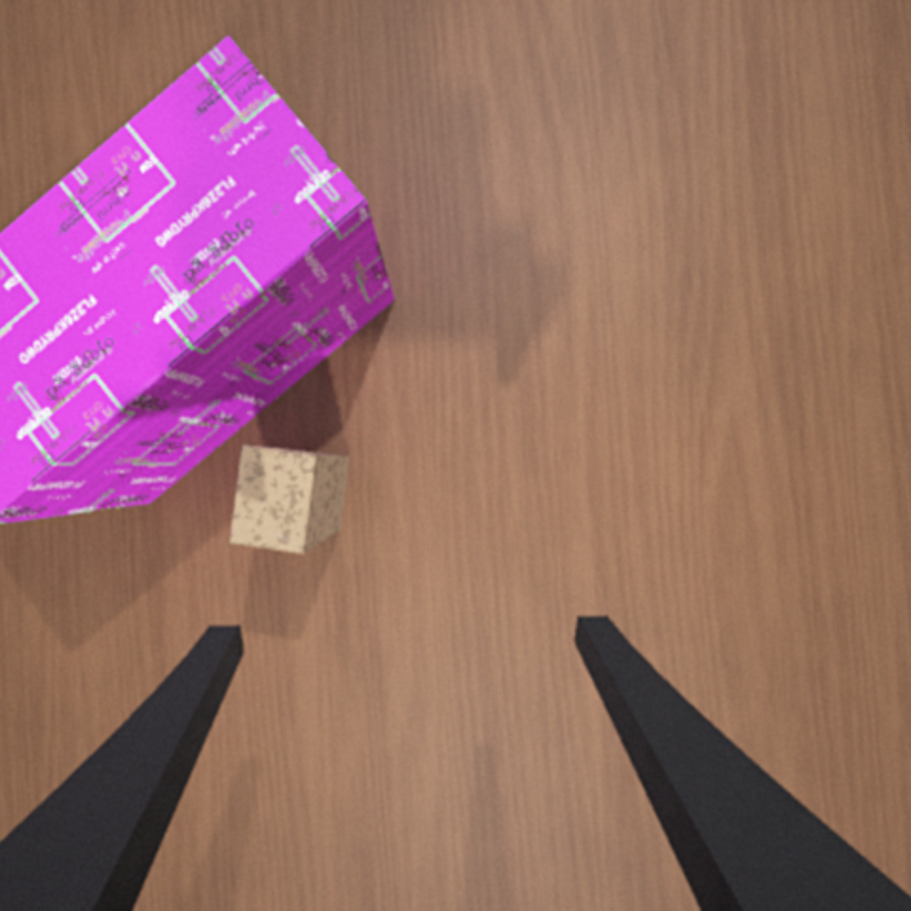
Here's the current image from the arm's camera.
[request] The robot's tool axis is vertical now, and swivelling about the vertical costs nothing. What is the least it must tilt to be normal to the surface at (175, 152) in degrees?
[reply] 0
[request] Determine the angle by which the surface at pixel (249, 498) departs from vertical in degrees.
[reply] 90
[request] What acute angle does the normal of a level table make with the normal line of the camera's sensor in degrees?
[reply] 2
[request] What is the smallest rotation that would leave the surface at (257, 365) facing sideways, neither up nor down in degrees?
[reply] 0
